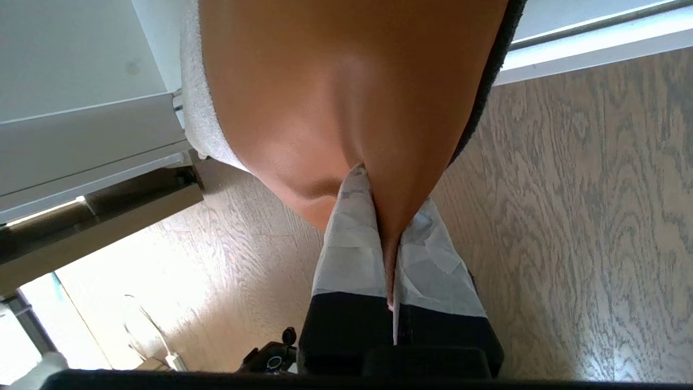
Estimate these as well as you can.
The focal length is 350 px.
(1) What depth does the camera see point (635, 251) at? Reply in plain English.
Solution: It's about 38.1 centimetres away.
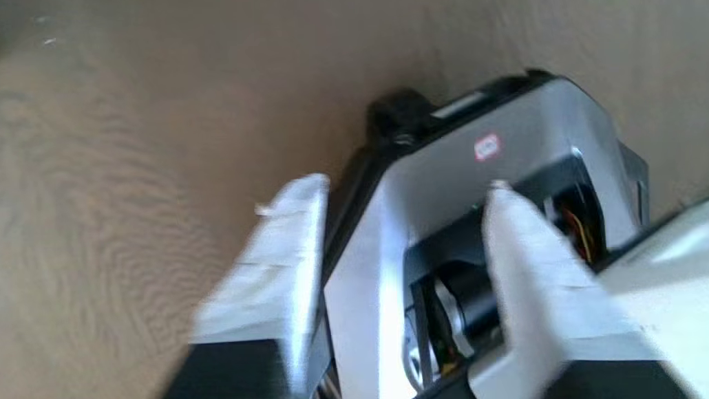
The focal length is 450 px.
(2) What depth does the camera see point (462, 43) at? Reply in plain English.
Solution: It's about 73.6 centimetres away.
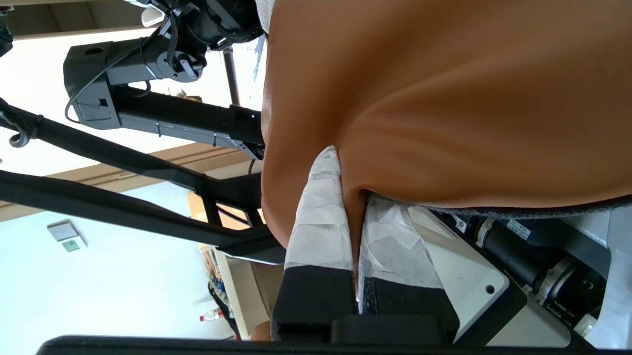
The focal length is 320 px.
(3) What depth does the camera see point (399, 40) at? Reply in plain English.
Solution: It's about 13.2 centimetres away.
